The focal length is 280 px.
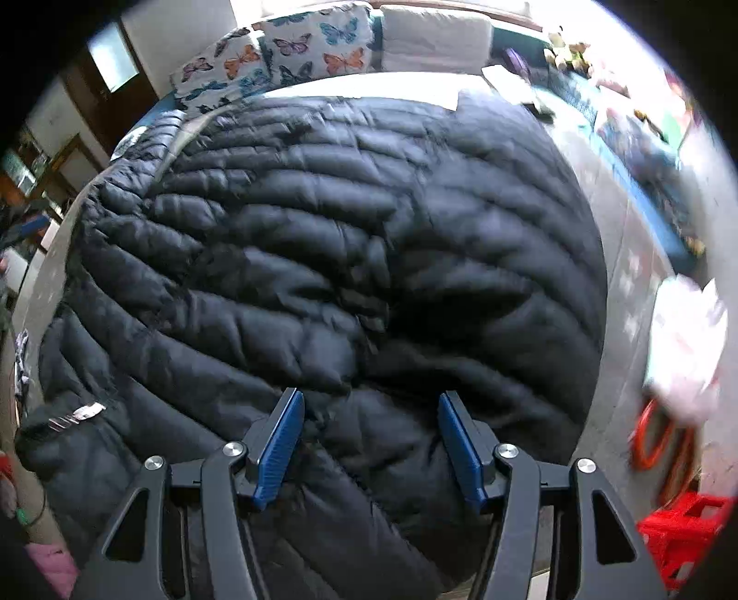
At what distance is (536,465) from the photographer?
0.06 m

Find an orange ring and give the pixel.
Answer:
(655, 434)

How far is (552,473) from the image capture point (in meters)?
0.06

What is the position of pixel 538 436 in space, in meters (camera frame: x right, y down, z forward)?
(0.070, 0.050, 0.094)

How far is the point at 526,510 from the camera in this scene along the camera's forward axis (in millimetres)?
48

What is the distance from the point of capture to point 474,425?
0.287 ft

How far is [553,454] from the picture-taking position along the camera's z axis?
0.299ft

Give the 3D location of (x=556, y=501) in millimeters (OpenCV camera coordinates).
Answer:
(57, 57, 58)

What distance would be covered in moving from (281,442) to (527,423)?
3.74 inches

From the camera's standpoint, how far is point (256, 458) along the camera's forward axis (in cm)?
7.0

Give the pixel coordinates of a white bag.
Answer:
(687, 342)

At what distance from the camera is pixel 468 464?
0.07m

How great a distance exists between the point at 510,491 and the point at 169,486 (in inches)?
3.62

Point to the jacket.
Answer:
[323, 240]

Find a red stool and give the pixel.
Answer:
(678, 531)

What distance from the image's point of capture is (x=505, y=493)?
2.25 inches
